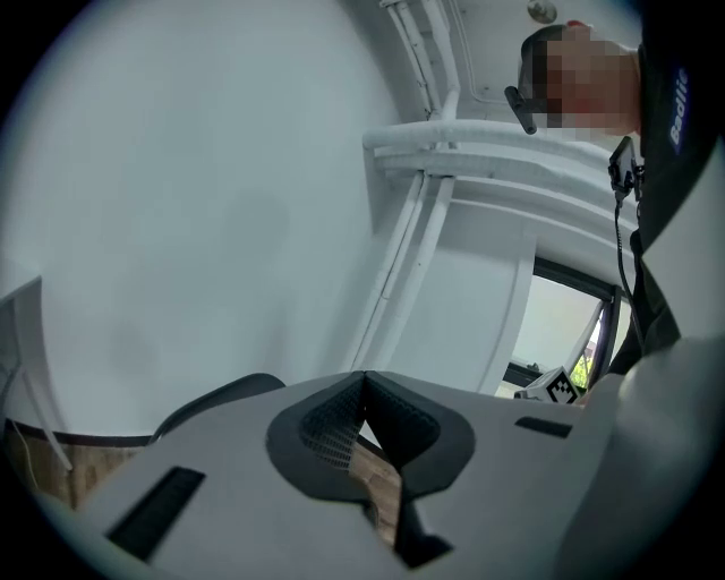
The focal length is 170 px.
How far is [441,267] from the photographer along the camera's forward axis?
1.085 m

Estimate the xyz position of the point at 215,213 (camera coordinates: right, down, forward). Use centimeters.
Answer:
(-55.9, -28.8, 48.9)

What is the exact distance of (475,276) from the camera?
981 mm

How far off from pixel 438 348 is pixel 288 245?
1046mm

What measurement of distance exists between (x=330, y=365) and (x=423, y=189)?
1450 millimetres

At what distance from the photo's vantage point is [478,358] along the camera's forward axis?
868mm

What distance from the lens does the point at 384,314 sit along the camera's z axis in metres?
0.981

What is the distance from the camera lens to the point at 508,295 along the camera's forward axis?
2.844 ft

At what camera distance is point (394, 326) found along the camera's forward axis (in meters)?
0.913

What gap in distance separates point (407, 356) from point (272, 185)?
1.202 metres

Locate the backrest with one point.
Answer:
(216,398)

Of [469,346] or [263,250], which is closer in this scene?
[263,250]

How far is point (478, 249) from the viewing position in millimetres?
1003

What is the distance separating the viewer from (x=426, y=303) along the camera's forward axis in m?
1.077

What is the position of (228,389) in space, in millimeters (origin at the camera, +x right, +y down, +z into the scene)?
(-277, 202, 263)

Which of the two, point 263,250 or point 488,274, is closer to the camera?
point 263,250

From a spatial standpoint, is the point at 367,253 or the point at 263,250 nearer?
the point at 263,250

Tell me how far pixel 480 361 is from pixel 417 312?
50.1 centimetres
